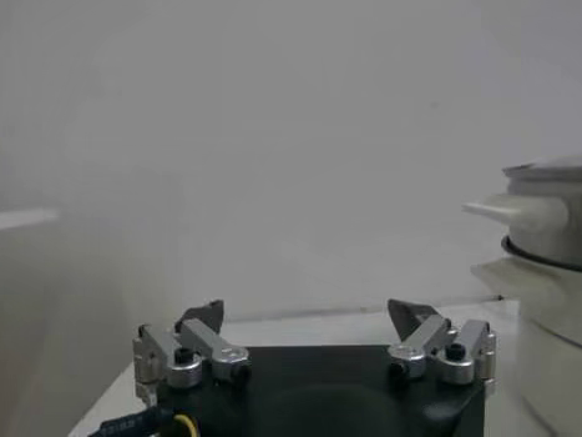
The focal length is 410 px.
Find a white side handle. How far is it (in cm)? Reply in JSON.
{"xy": [537, 214], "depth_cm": 29.4}
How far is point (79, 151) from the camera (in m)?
0.656
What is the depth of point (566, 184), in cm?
28.4
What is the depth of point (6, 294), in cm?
67.6
